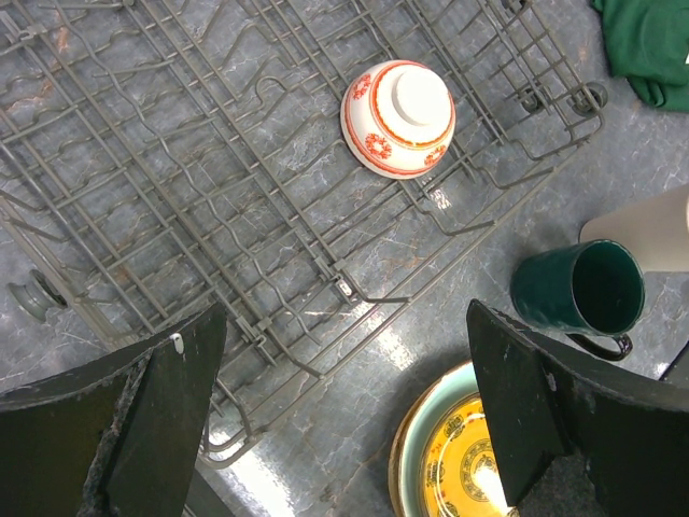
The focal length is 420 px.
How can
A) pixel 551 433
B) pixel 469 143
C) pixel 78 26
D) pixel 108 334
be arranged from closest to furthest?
pixel 551 433 → pixel 108 334 → pixel 78 26 → pixel 469 143

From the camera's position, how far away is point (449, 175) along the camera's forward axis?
17.09 inches

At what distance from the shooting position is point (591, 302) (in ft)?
1.419

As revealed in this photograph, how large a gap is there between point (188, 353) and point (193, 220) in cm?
26.1

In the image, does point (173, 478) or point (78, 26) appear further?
point (78, 26)

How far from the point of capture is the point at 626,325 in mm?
383

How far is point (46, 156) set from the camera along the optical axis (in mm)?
325

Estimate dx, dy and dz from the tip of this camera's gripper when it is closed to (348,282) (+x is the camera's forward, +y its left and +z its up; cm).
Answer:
(24.0, 0.1, -0.2)

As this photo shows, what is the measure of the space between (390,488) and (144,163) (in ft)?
1.122

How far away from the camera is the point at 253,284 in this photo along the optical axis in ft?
1.187

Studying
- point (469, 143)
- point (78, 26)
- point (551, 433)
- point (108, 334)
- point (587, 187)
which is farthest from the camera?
point (587, 187)

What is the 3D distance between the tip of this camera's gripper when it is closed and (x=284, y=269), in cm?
23.1

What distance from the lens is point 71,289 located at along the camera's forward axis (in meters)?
0.243

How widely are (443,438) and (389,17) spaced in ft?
1.375

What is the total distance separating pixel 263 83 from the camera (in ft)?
1.274

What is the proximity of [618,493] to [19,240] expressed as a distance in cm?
29.0

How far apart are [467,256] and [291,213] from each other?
186 mm

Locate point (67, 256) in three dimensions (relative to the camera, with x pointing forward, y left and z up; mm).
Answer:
(320, 217, 2)

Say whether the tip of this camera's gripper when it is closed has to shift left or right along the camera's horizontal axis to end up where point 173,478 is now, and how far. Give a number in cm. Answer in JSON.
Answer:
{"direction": "left", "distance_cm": 4.3}

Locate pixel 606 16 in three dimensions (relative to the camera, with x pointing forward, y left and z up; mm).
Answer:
(530, -325, 309)

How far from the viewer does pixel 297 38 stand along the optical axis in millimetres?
397

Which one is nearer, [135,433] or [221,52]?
[135,433]

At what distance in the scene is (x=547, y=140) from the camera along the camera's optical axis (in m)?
0.487

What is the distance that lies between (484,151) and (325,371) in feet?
0.928

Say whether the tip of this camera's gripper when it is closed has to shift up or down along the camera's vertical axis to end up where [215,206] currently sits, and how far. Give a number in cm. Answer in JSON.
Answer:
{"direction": "up", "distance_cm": 6.5}

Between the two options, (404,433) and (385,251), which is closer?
(404,433)

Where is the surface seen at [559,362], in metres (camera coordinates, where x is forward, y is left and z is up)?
(0.089, -0.044, -0.022)
